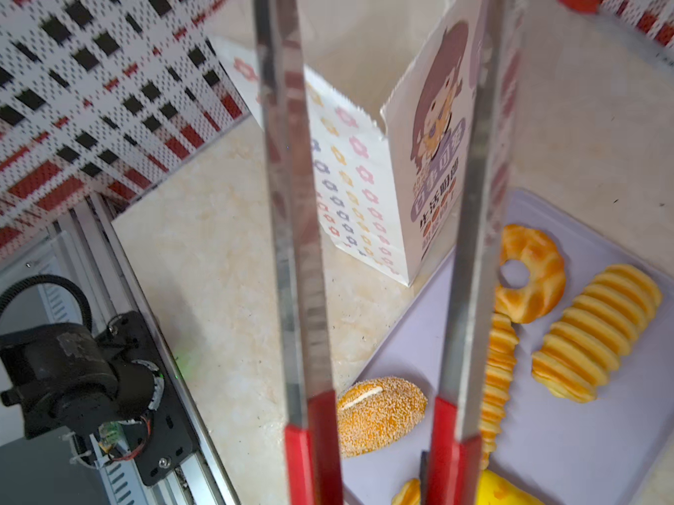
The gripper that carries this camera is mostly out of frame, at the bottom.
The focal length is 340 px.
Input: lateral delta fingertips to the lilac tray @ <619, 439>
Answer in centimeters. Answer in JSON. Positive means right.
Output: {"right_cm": 23.8}
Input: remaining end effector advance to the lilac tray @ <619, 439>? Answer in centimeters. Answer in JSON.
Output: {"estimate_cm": 16.8}
